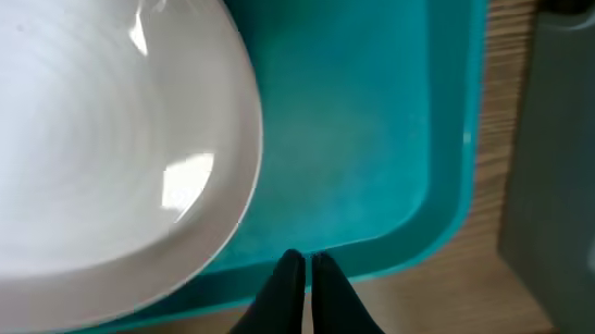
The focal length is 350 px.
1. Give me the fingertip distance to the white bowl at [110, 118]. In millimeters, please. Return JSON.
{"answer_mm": 98}
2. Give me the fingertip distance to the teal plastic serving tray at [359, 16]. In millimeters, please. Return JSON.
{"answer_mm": 92}
